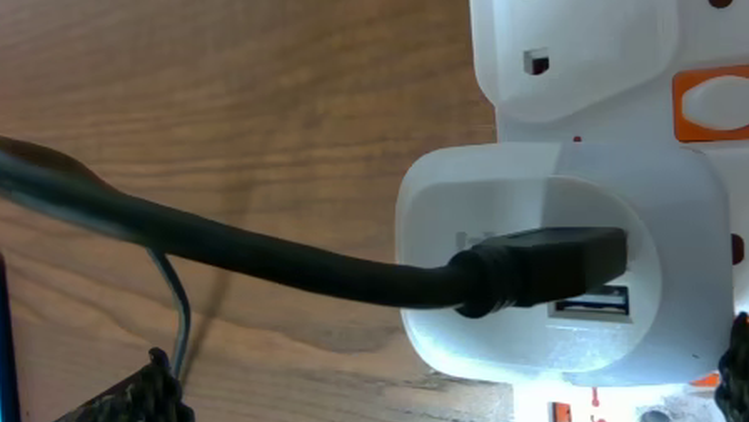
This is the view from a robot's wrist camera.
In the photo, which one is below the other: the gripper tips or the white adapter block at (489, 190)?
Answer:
the gripper tips
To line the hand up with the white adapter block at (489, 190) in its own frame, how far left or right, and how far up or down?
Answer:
11 mm to the right / 28 mm up
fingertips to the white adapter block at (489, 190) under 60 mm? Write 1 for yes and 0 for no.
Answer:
1
